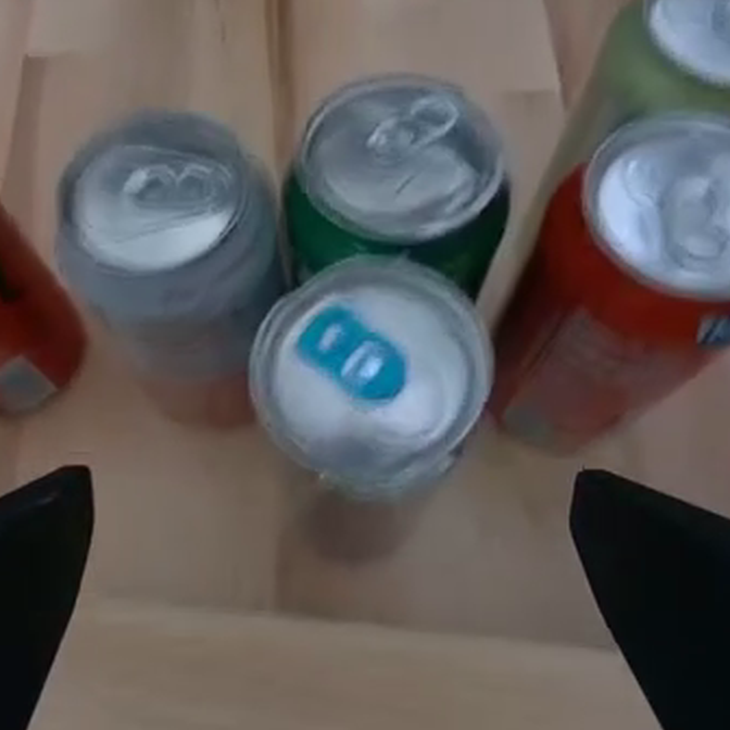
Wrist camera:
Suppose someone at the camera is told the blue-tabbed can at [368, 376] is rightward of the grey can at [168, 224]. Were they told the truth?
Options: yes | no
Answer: yes
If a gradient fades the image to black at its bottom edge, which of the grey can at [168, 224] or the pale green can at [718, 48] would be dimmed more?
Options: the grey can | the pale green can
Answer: the grey can
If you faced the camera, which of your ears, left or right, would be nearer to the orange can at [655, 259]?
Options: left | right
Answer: left
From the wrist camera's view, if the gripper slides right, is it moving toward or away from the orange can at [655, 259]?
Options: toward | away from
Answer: toward
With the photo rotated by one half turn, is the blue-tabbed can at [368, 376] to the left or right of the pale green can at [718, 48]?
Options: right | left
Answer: right
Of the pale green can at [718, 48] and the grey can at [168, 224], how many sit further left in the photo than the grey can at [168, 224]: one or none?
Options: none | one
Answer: none
